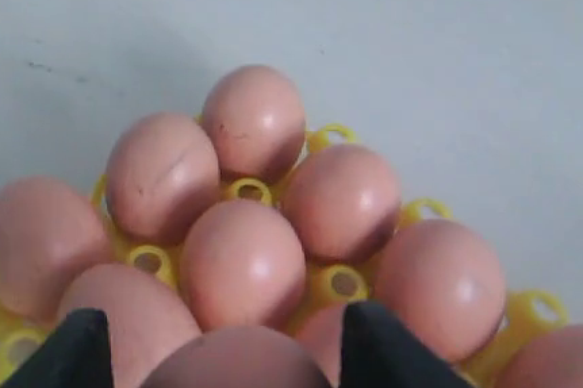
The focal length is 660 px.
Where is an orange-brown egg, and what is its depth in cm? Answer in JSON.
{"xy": [242, 257], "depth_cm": 20.6}
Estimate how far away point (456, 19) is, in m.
0.377
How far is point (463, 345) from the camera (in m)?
0.211
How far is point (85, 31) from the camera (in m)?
0.362
